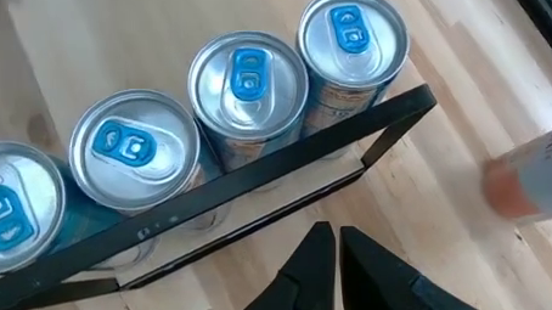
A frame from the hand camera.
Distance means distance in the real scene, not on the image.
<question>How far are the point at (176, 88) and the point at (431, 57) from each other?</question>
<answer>24.0 cm</answer>
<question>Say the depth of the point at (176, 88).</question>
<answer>32.0 cm</answer>
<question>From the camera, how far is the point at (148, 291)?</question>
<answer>31.9 cm</answer>
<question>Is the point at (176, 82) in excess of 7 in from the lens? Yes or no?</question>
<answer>yes</answer>
